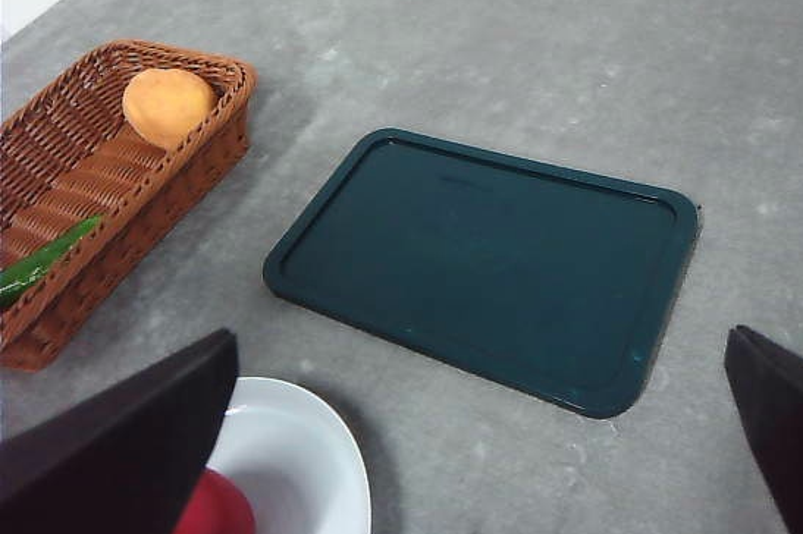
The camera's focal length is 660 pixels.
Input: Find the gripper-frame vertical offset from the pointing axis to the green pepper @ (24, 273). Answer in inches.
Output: Move 6 in down.
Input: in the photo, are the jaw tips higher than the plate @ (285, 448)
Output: Yes.
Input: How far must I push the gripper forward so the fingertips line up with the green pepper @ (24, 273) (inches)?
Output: 12 in or so.
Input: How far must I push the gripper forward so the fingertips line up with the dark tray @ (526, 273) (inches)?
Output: 11 in or so.
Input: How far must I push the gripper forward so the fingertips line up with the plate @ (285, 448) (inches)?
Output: 7 in or so.
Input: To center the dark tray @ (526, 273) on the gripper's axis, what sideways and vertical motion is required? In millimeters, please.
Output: Go 28 mm to the right and 131 mm down.
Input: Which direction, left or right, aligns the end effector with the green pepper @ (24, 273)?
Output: I'm going with left.
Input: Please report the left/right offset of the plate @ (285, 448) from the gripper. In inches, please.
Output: Something like 4 in to the left.
